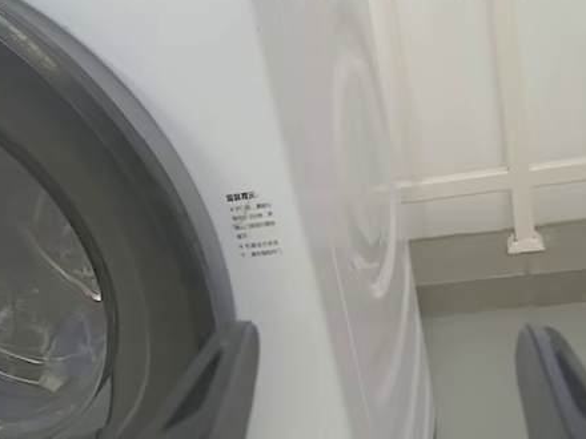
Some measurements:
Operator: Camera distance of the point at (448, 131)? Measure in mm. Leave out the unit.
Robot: 1213
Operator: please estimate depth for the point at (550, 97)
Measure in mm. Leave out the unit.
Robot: 1158
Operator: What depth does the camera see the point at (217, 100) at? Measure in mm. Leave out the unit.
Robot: 409
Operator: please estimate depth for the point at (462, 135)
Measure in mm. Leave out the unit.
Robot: 1208
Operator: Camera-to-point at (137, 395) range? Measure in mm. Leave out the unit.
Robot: 470
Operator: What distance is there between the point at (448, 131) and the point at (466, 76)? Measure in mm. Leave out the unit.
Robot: 107
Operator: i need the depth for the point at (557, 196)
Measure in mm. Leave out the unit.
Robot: 1269
